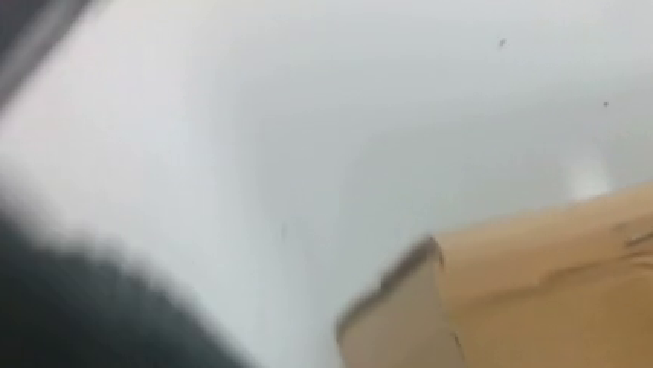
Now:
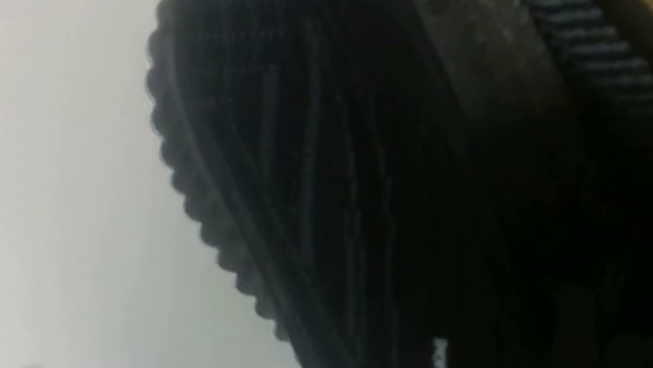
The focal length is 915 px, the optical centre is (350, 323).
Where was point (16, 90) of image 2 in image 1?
[108, 217]
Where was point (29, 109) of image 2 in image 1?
[117, 237]
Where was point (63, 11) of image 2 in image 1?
[164, 155]
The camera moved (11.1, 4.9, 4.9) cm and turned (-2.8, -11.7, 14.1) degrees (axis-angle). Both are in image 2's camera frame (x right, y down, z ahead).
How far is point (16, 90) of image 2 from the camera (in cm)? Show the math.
Match in image 1: (108, 217)
Lens distortion: small
Corrected for the turn = (108, 217) rotated by (2.8, 11.7, -14.1) degrees = (275, 214)
Parallax in x = 275 - 16 = 259 px
Pixels from centre = 275 - 350 = -75 px
Depth = (focal length · move right - pixels from centre · move ahead) / parallax = (915 · 11.1 - (-75) · 4.9) / 259 = (10156.5 - (-367.5)) / 259 = 10524 / 259 = 40.6 cm
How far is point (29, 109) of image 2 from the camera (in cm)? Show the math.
Match in image 1: (117, 237)
Lens distortion: small
Corrected for the turn = (117, 237) rotated by (2.8, 11.7, -14.1) degrees = (288, 231)
Parallax in x = 288 - 29 = 259 px
Pixels from centre = 288 - 350 = -62 px
Depth = (focal length · move right - pixels from centre · move ahead) / parallax = (915 · 11.1 - (-62) · 4.9) / 259 = (10156.5 - (-303.8)) / 259 = 10460.3 / 259 = 40.4 cm
